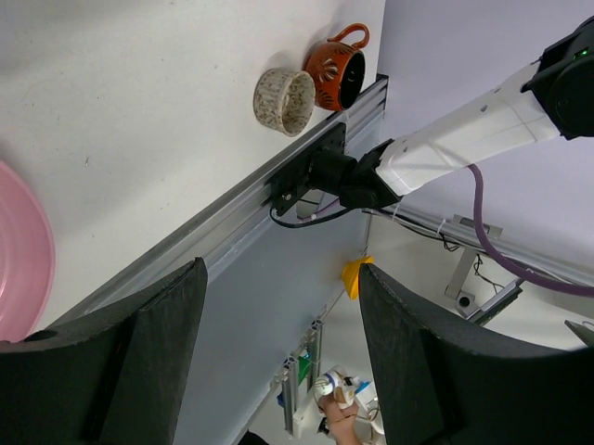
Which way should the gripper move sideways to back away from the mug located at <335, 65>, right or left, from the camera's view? left
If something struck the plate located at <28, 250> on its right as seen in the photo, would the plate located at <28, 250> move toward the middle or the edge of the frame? the edge
